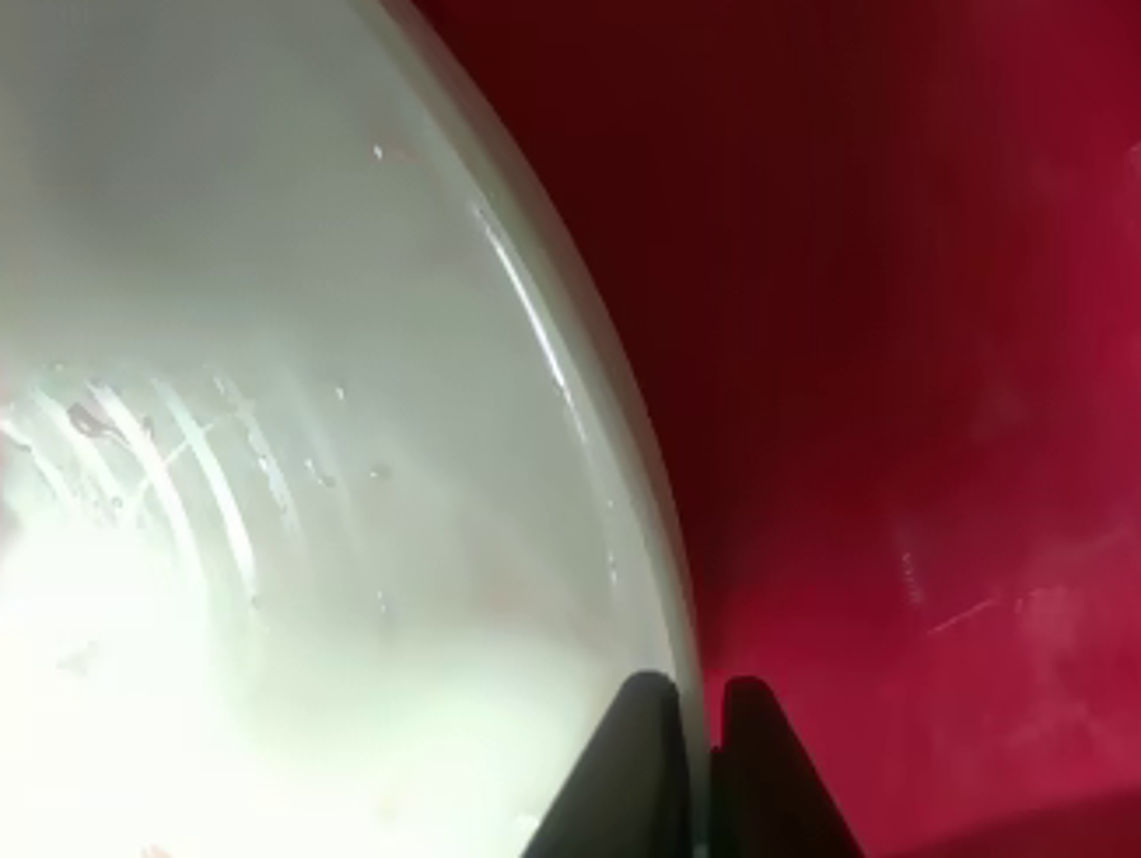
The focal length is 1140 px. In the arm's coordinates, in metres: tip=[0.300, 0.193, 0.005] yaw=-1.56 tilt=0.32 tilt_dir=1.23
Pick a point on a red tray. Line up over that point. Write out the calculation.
Red tray: pixel (1055, 215)
Going straight down, the gripper lands at: (732, 647)
Offset right in the image ≈ 0.025 m
Offset up in the image ≈ 0.044 m
Image right, in the arm's axes = (cos(yaw), sin(yaw)) = (cos(-1.56), sin(-1.56)) = (0.011, -1.000)
Image up, in the arm's axes = (-sin(yaw), cos(yaw)) = (1.000, 0.011)
Move = offset right × image right + offset up × image up = 0.025 × (0.011, -1.000) + 0.044 × (1.000, 0.011) = (0.044, -0.025) m
New position = tip + move = (0.300, 0.193) + (0.044, -0.025) = (0.344, 0.168) m
Length of the move = √(0.044² + (-0.025)²) = 0.051 m
Lined up to begin with (within 0.02 m)? 0.051 ≥ 0.02, so no
